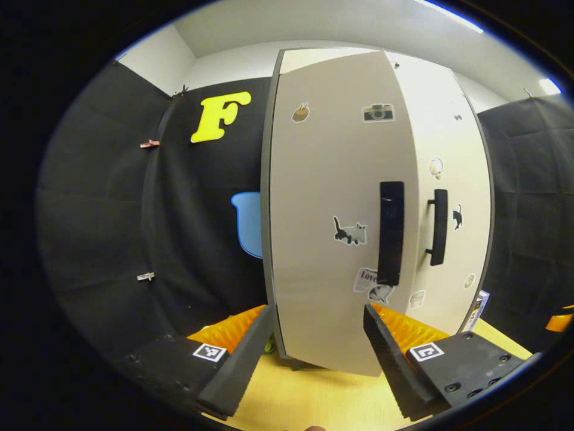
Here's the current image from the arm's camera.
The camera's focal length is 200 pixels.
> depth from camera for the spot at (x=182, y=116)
79.1 cm.
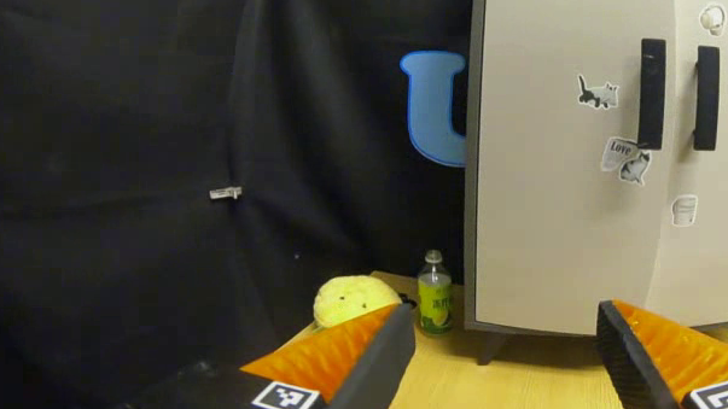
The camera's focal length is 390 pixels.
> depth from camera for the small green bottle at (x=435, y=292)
68.1 cm.
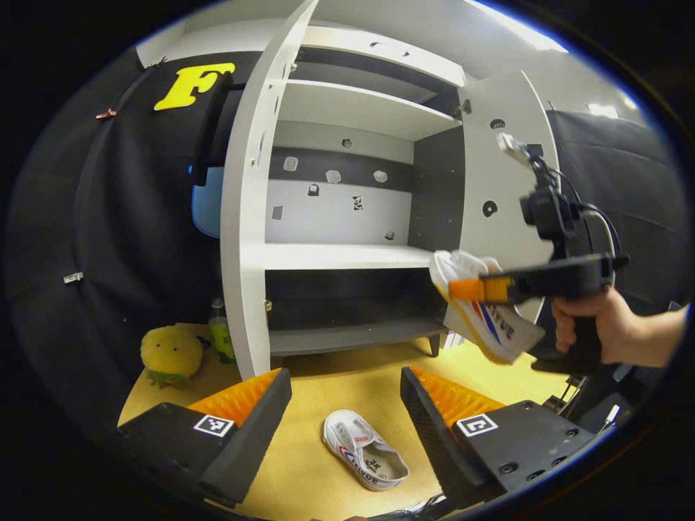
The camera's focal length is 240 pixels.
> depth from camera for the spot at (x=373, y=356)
58.6 cm.
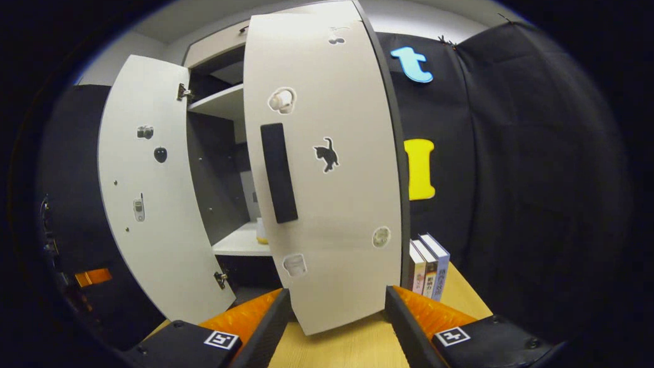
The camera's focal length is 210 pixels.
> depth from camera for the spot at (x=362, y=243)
35.0 cm.
